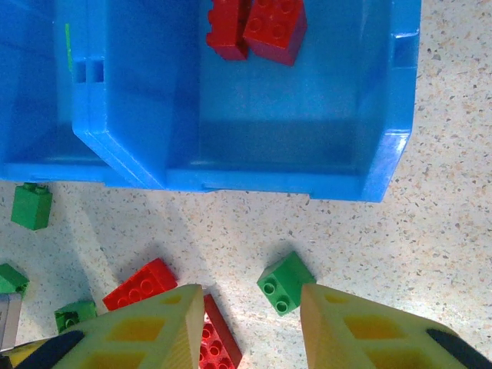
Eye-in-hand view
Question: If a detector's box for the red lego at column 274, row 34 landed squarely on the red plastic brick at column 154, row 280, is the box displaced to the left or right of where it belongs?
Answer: left

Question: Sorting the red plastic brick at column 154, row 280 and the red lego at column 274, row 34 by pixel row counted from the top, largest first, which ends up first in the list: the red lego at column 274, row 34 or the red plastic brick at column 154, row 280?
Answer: the red plastic brick

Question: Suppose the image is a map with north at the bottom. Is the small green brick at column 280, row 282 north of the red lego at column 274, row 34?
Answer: yes

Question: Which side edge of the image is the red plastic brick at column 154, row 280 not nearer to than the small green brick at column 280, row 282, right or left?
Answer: right

